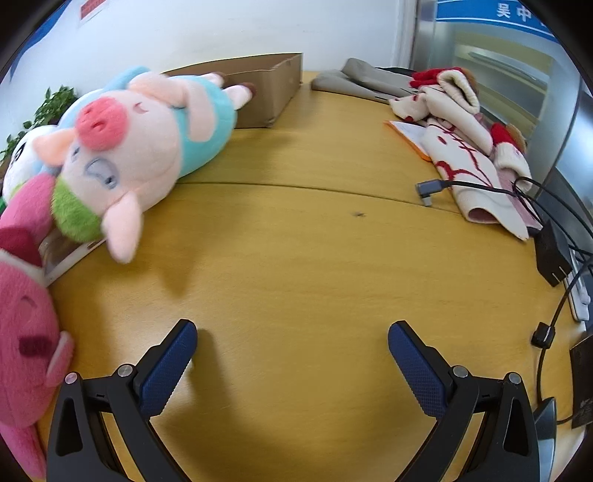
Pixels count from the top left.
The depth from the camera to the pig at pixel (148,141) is 10.3 centimetres.
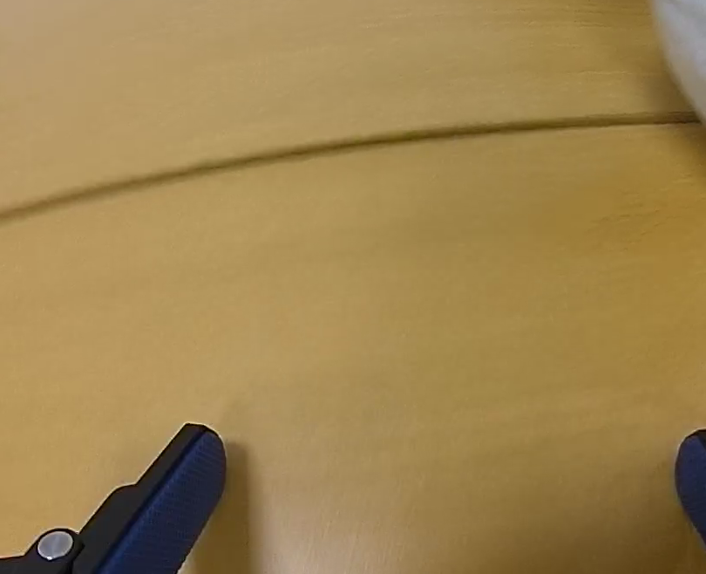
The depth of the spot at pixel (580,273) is 13.4 centimetres.
